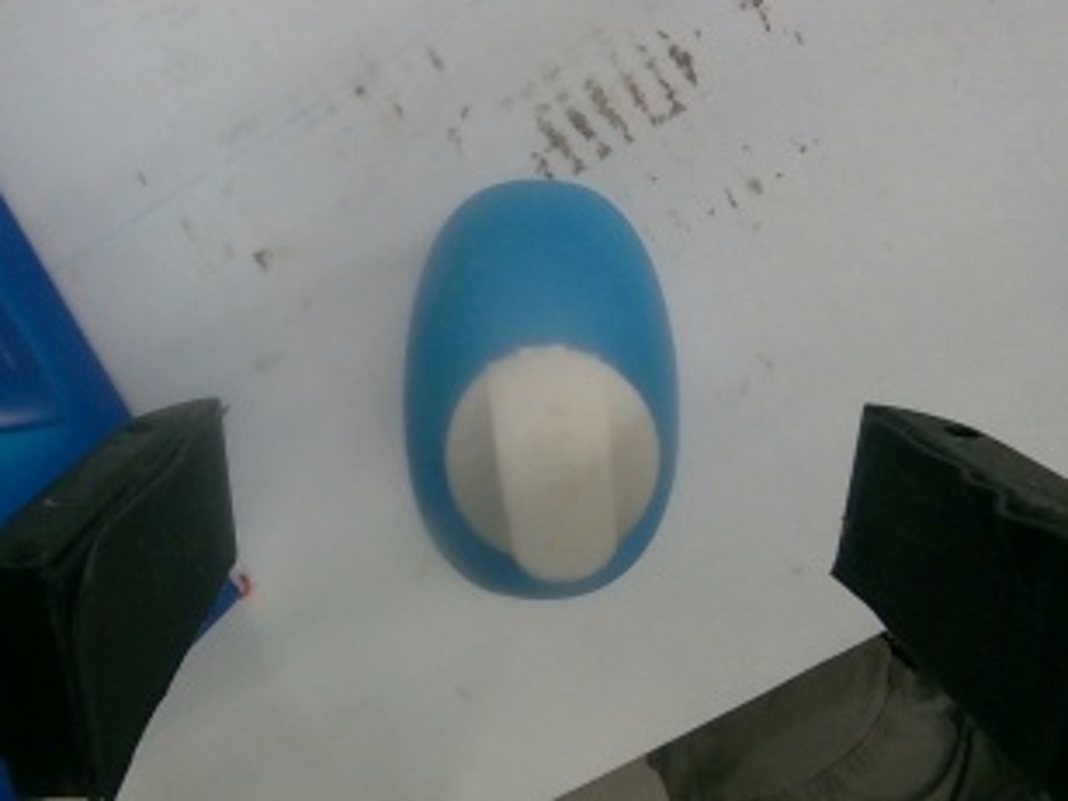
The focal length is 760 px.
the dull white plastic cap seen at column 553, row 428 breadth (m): 0.032
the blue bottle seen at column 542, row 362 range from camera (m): 0.115
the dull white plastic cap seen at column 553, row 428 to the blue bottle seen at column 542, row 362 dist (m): 0.012
